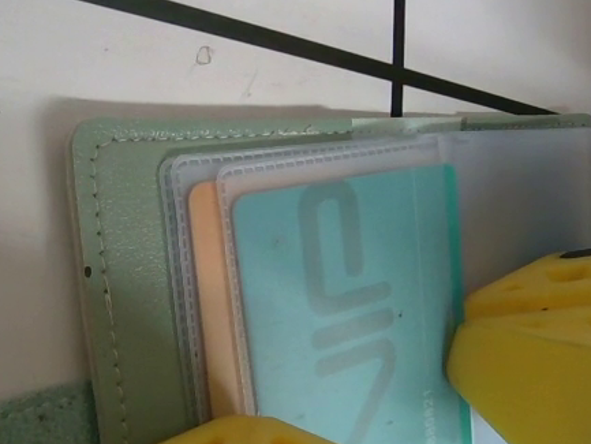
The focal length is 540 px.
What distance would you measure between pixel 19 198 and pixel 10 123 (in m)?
0.01

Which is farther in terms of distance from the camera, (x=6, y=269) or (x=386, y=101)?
(x=386, y=101)

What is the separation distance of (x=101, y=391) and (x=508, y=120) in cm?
12.8

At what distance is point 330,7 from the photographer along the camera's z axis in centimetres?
11.7

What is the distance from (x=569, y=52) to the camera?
0.18 meters

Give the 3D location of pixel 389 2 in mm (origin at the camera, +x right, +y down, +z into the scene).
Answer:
(21, -50, 128)

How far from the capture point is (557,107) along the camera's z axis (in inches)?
6.94

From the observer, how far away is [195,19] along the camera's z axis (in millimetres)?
96

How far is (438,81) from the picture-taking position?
0.14m

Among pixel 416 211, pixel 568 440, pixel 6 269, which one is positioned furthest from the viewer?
pixel 416 211

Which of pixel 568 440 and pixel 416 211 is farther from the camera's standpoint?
pixel 416 211

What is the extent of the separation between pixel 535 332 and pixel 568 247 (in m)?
0.08

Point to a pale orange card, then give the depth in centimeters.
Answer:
(204,299), 8.9 centimeters

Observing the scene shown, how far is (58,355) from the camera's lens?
8.0cm

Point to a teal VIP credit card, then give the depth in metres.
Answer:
(352, 312), 0.108 metres

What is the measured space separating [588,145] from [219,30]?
13.3 centimetres

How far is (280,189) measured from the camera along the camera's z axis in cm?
9.8

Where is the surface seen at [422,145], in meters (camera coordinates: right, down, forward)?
(0.028, -0.017, 0.123)

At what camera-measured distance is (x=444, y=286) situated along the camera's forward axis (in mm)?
125
